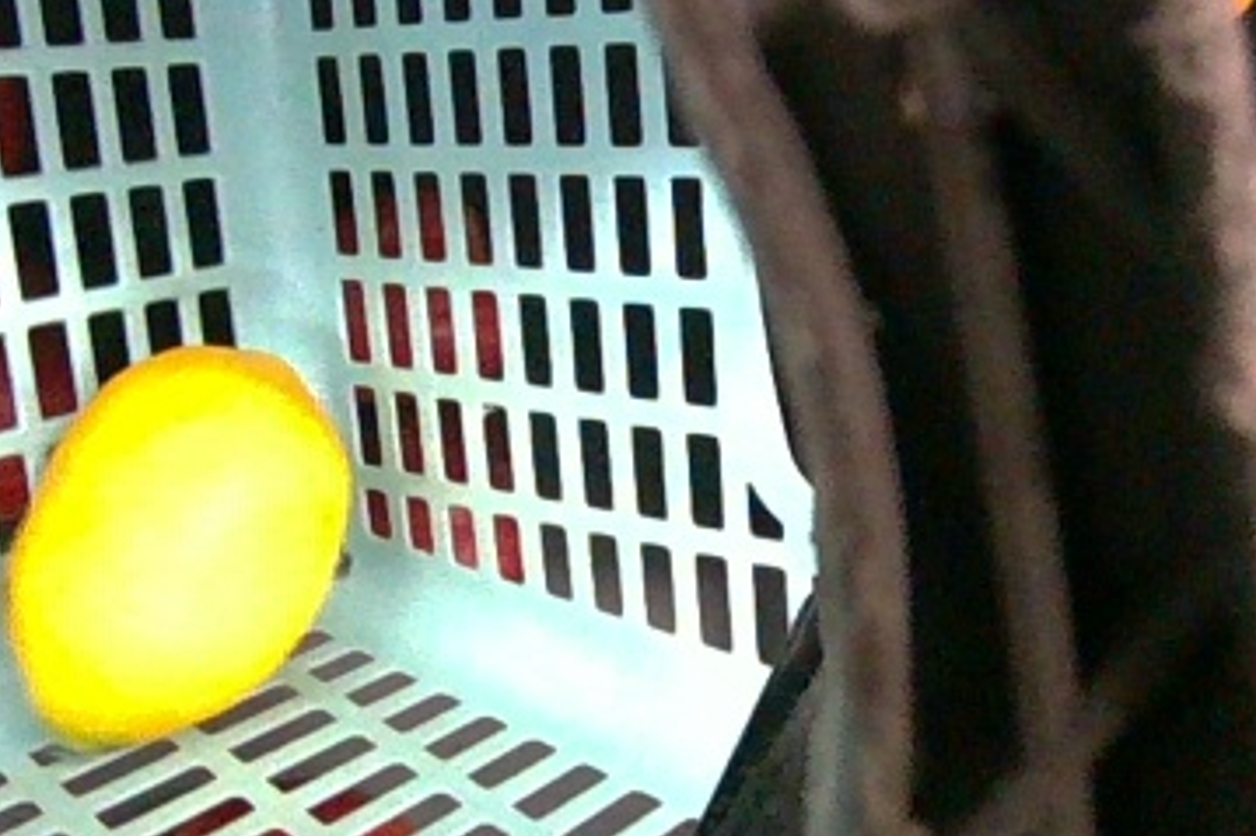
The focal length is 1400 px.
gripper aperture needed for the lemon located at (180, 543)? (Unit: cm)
6.4
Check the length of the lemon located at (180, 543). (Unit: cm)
9.0
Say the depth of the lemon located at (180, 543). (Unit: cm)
28.5
